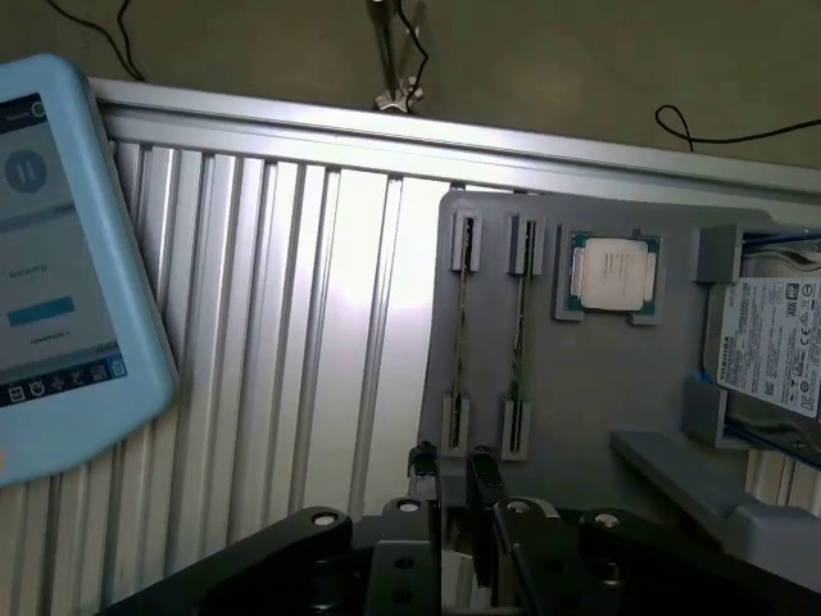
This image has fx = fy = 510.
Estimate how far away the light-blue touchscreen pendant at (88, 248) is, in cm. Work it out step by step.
True size: about 21.8 cm
Edge pixels: (88, 82), (88, 460)
Size in the image = 460 - 82 = 378 px
Distance from the camera = focal length * true size / size in the image = 510 * 21.8 / 378 = 29.4 cm
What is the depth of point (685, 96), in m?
1.14
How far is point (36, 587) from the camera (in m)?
0.33
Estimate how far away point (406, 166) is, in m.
0.32
